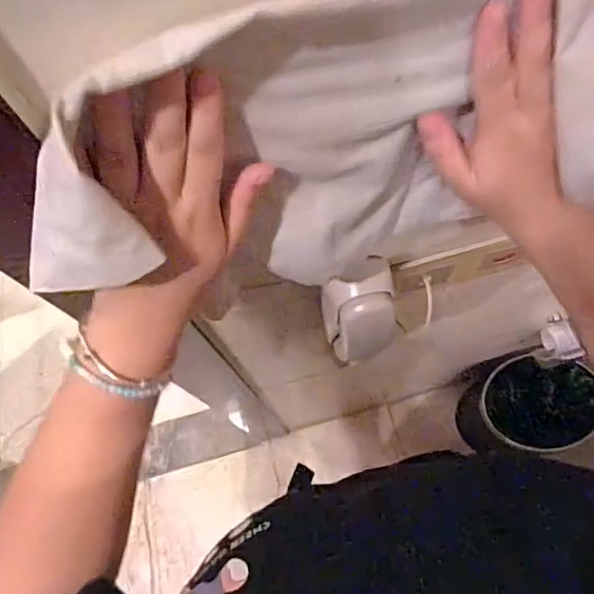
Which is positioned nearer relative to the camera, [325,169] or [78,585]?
[325,169]

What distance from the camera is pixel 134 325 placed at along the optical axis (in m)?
0.28

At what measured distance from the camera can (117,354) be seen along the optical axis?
286 millimetres

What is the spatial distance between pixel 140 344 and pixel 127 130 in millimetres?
115

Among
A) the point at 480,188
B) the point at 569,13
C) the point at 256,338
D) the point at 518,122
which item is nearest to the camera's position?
the point at 569,13

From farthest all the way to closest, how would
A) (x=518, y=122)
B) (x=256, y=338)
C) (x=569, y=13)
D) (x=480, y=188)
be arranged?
(x=256, y=338) → (x=480, y=188) → (x=518, y=122) → (x=569, y=13)

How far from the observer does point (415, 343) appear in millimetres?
1483

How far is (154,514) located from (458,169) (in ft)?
4.61

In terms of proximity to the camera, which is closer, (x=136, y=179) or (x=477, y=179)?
(x=136, y=179)

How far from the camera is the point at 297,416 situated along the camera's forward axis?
1.47 metres

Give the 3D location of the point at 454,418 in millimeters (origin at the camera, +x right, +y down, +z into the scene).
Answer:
(405, 294, 1429)

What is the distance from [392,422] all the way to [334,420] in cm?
15.6

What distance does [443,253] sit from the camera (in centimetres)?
51.1

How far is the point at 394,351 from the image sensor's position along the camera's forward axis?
148.9 centimetres

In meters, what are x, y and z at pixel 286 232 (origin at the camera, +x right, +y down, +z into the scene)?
(-0.007, -0.042, 0.322)

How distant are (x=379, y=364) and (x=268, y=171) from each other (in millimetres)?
1278

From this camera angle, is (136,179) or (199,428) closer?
(136,179)

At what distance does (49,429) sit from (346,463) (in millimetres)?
1217

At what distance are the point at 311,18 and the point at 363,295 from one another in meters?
0.30

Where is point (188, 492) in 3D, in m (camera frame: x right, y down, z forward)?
(-0.282, 0.483, 1.480)

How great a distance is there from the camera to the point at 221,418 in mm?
1535

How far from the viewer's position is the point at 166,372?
0.30 metres

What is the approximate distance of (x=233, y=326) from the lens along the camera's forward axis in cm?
143.5
